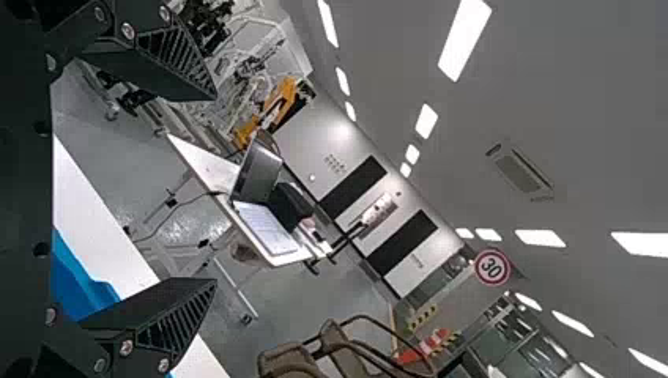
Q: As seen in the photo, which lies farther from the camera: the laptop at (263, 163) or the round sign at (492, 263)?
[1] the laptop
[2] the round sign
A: 2
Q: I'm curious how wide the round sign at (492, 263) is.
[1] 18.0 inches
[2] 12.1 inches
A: 1
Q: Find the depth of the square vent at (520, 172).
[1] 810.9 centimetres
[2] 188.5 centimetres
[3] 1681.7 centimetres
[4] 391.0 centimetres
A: 4
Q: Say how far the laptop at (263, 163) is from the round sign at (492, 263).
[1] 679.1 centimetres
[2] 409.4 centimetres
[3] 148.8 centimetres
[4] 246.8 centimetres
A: 2
